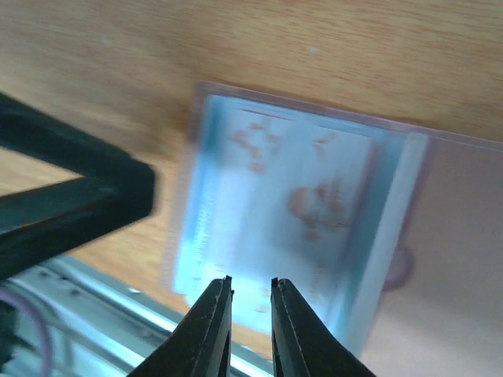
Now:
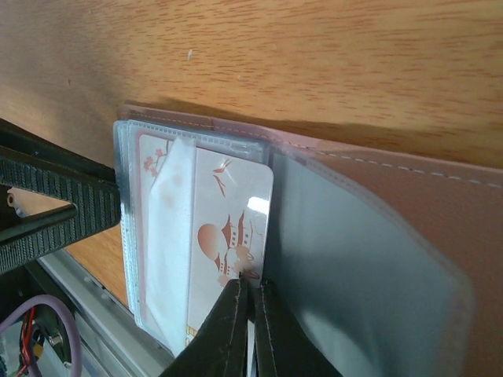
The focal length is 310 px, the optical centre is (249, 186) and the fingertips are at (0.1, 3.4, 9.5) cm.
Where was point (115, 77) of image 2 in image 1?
[198, 49]
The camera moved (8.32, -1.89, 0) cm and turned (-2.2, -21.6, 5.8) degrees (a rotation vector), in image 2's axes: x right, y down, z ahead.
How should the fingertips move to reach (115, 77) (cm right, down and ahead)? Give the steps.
Match in image 1: (198, 49)
Lens distortion: small
With the camera's turn undone = (198, 49) rotated by (2.2, 21.6, -5.8) degrees = (302, 34)
Shift in x = 302 - 115 = 187 px
Pixels from centre = 302 - 249 = 53 px
Depth = (focal length * move right - pixels from centre * move ahead) / shift = (310 * 8.32 - 53 * 0) / 187 = (2579.2 - 0) / 187 = 2579.2 / 187 = 13.8 cm
Right of the camera = (x - centre x) * depth / focal length = (115 - 249) * 13.8 / 310 = -6.0 cm
Down from the camera = (y - centre y) * depth / focal length = (77 - 186) * 13.8 / 310 = -4.9 cm
From the fingertips = (right, down, depth) - fingertips = (-6.0, -4.9, 13.8) - (0.1, 3.4, 9.5) = (-6.1, -8.3, 4.3) cm
Between the fingers? no
